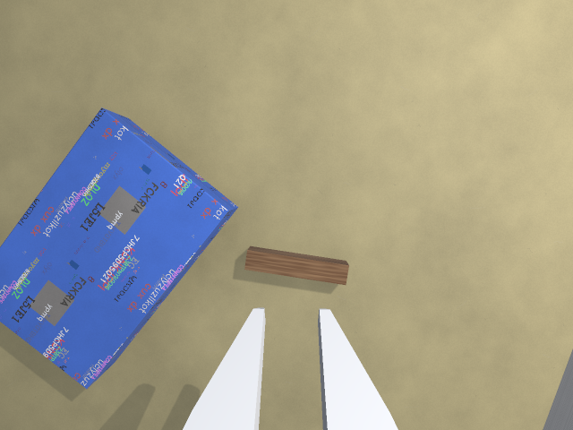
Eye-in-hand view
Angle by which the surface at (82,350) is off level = 0 degrees
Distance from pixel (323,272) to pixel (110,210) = 5.5in
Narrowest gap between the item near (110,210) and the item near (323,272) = 0.9in
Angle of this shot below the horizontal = 85 degrees
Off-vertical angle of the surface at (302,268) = 90 degrees
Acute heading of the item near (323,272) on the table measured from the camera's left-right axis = 8 degrees
